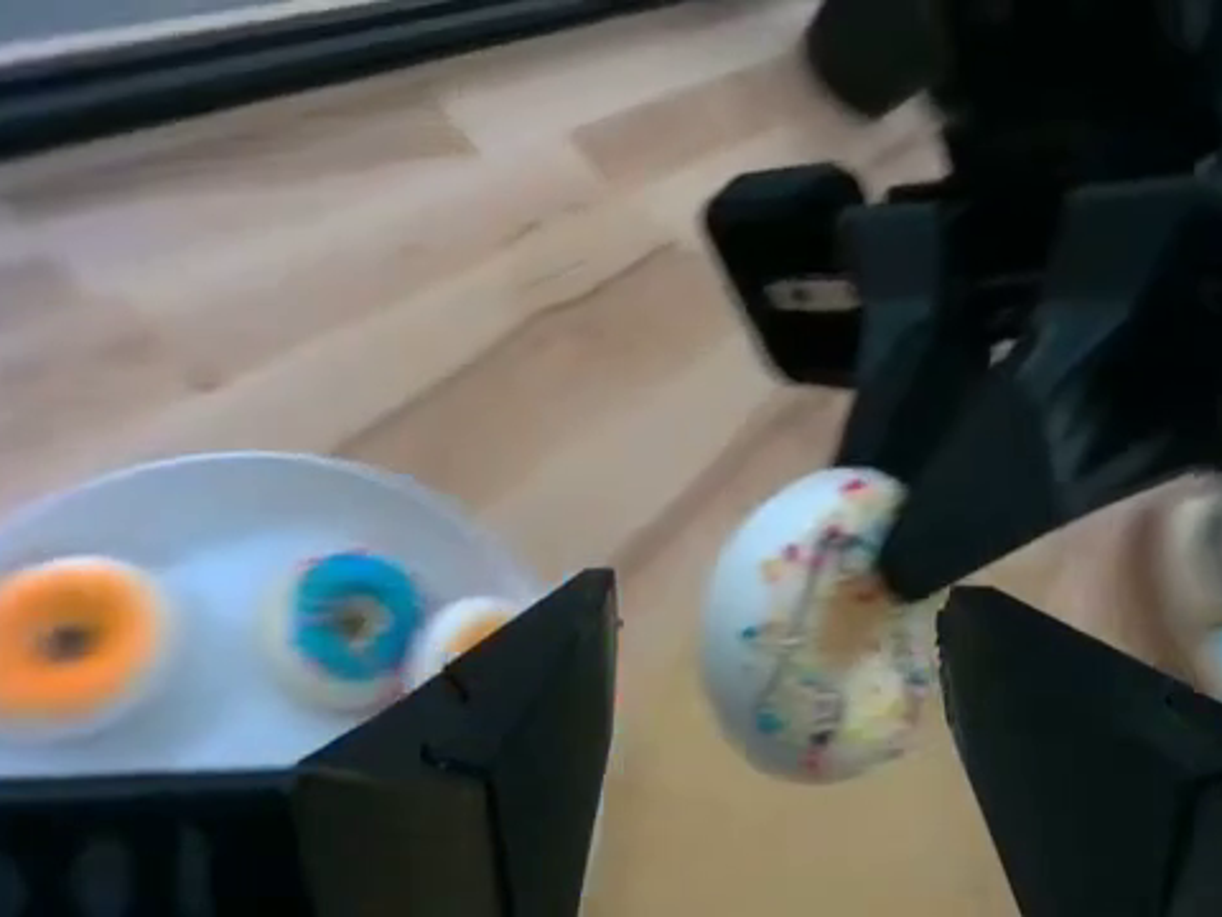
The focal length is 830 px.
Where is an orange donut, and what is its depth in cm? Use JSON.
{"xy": [57, 638], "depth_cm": 21.3}
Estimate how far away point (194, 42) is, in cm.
30.4
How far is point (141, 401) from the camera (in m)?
0.263
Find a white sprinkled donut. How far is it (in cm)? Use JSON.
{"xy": [813, 630], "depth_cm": 11.8}
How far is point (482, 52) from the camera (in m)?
0.400
